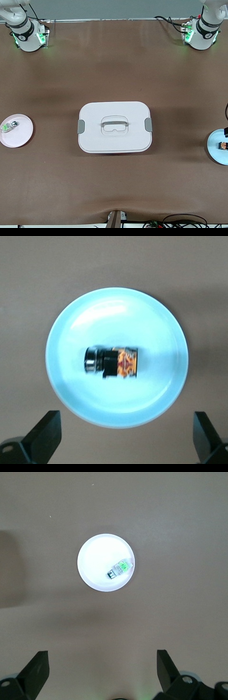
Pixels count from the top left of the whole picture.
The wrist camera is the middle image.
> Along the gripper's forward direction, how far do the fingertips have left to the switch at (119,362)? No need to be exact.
I'd say 0.12 metres.
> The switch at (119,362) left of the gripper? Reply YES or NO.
YES
